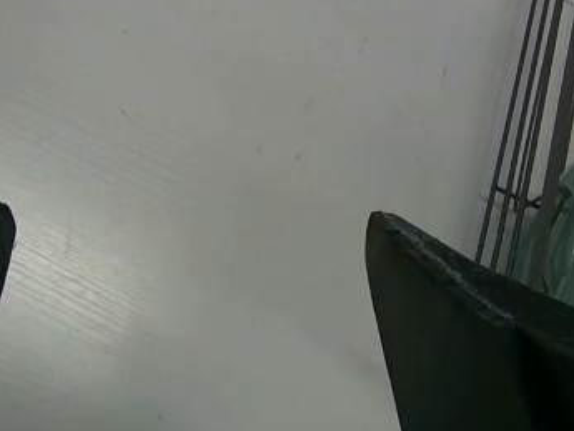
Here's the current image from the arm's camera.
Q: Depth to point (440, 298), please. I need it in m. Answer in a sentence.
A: The distance between the camera and point (440, 298) comes out to 0.105 m.
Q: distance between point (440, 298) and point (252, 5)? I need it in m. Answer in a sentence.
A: The straight-line distance between point (440, 298) and point (252, 5) is 0.379 m.
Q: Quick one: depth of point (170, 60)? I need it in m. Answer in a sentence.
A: Point (170, 60) is at a depth of 0.419 m.
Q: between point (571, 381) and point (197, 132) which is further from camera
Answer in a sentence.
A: Comparing point (197, 132) and point (571, 381), the more distant object is point (197, 132).
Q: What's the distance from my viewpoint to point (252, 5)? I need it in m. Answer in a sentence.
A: The image puts point (252, 5) at a depth of 0.446 m.
